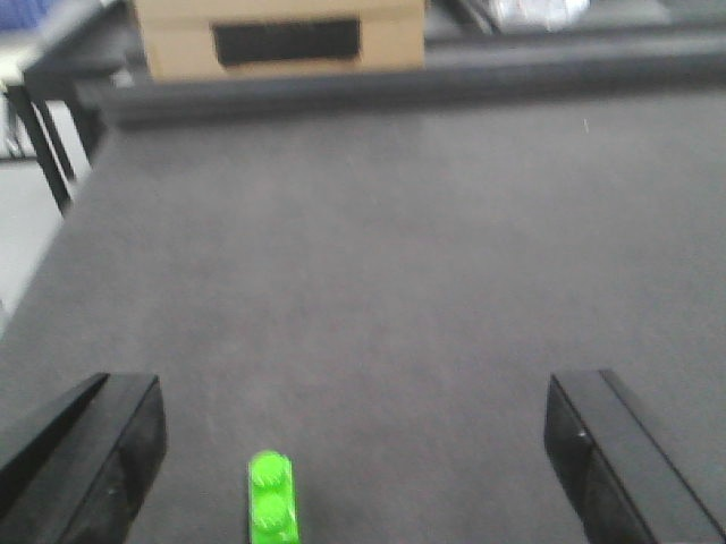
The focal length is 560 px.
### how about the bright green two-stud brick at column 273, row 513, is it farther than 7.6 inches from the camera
Yes.

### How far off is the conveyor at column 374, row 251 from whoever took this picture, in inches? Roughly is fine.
28 inches.

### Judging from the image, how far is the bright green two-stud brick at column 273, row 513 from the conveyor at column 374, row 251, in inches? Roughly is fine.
14 inches.

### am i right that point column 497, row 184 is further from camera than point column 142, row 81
No.

